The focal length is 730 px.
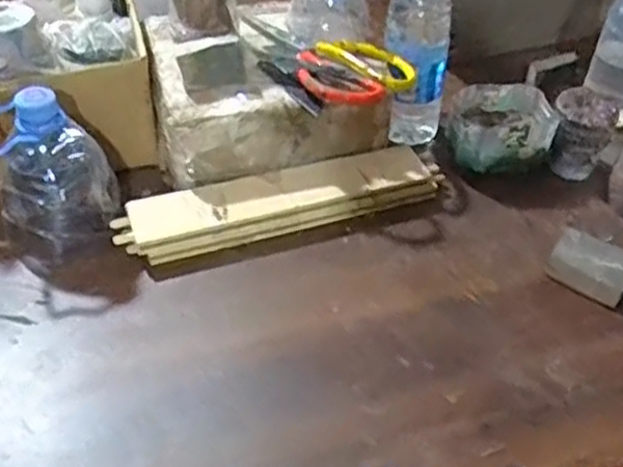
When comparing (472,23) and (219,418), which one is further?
(472,23)

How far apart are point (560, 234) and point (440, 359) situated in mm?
186

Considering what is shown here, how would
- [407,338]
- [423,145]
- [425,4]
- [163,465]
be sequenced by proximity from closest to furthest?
[163,465], [407,338], [425,4], [423,145]

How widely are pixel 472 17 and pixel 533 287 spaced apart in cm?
52.5

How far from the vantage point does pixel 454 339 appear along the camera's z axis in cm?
60.3

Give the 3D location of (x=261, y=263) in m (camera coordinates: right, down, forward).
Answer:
(-0.045, 0.027, 0.662)

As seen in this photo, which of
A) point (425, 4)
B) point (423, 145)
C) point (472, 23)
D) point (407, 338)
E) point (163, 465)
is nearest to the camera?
point (163, 465)

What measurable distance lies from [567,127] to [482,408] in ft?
1.052

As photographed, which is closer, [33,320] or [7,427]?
[7,427]

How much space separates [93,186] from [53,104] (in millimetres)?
78

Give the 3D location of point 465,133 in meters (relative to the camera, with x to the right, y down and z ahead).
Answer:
(0.153, -0.100, 0.720)

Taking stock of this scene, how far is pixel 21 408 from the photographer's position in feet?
1.794

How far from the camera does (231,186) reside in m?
0.688

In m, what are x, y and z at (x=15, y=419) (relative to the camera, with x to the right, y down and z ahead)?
(-0.214, 0.135, 0.539)

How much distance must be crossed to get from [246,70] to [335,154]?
0.388ft

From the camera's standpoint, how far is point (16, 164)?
0.615 m

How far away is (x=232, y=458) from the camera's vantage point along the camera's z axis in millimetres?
529

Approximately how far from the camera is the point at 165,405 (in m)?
0.561

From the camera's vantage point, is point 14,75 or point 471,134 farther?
point 471,134

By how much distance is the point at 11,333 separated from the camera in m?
0.596

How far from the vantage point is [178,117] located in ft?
2.162

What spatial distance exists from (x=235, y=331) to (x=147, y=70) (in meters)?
0.271

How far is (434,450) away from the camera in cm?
53.0
